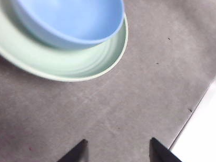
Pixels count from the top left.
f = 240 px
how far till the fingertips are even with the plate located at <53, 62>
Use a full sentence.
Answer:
The forward offset of the plate located at <53, 62> from the gripper's fingertips along the gripper's pointing direction is 23.3 centimeters.
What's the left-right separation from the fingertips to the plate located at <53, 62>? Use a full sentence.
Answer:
Lining my fingers up with the plate located at <53, 62> takes a sideways move of 9.7 centimeters left.
